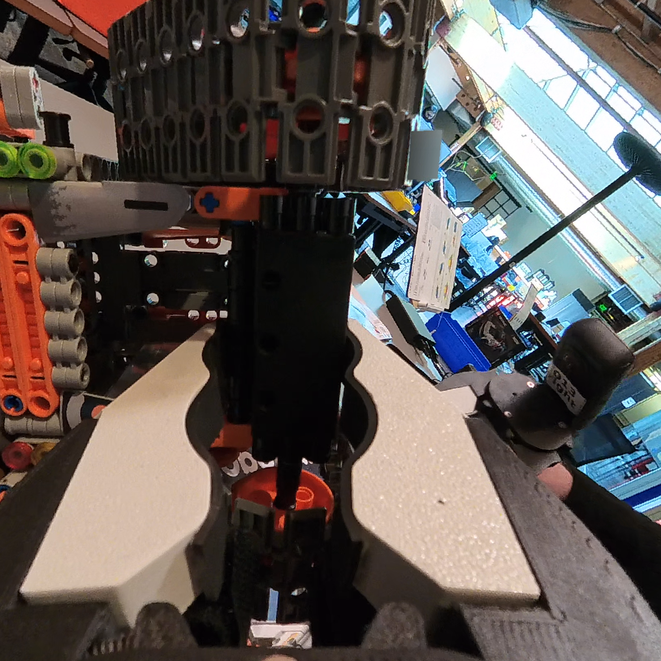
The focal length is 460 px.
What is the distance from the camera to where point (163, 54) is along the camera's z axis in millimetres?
102

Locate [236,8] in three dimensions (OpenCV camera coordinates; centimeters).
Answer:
(-1.9, -6.0, 9.0)

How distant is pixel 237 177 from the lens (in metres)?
0.094

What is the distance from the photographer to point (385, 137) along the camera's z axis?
0.099 m

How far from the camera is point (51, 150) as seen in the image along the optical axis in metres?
0.109

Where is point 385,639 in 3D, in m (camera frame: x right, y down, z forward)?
(0.006, 0.038, 0.054)

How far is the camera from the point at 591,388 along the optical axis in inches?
13.20

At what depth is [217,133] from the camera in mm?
95

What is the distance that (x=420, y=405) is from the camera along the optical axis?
9.8 centimetres

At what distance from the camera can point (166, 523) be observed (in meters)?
0.066

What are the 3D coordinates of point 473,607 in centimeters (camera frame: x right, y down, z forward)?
(1.8, 3.7, 6.0)

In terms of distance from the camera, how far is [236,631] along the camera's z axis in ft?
0.385
